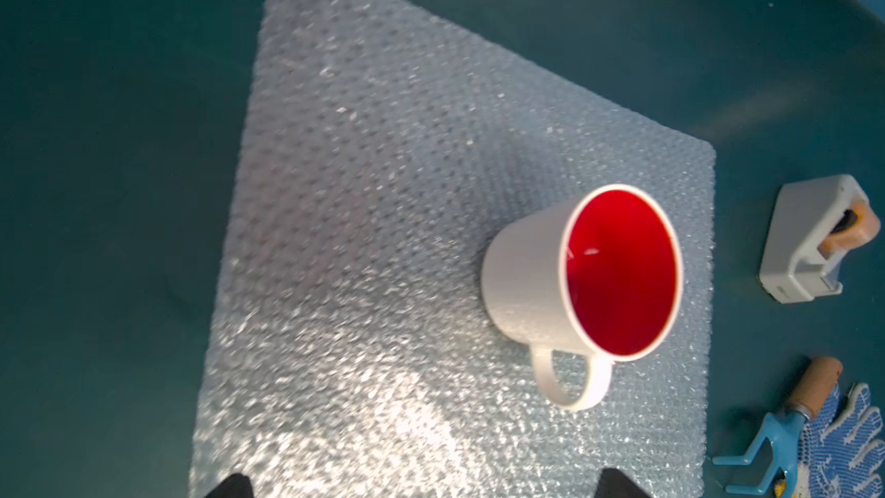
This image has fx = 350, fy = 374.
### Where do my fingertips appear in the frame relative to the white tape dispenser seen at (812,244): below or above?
below

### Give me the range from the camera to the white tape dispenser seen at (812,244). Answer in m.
0.324 m

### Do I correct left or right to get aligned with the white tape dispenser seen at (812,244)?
right

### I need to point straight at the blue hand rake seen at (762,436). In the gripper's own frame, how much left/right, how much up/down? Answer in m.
0.300 m to the right, then 0.181 m down

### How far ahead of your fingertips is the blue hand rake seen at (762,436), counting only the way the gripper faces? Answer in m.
0.148 m

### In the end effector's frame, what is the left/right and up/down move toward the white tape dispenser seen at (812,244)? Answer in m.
0.360 m to the right, then 0.043 m down

